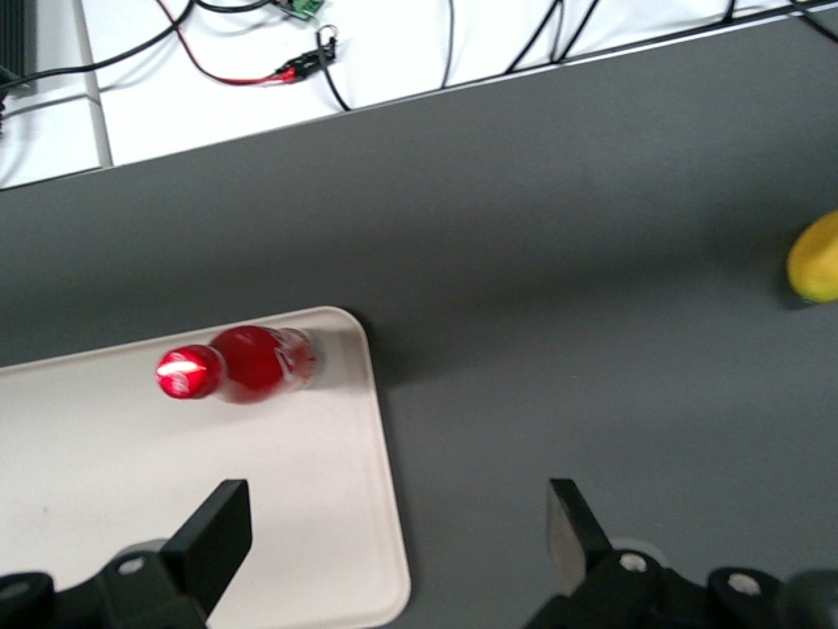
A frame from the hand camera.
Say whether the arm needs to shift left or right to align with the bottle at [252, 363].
Left
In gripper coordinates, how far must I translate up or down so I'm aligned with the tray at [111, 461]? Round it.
Down by 11 centimeters
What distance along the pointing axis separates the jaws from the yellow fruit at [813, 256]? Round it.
25 centimeters
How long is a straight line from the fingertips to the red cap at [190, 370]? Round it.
14 centimeters
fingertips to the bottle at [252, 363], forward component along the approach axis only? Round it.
14 centimeters
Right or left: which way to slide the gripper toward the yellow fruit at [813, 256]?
Right
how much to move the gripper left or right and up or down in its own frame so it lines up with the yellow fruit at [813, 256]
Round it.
Right by 31 centimeters and up by 7 centimeters
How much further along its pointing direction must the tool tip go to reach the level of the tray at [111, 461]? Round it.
27 centimeters
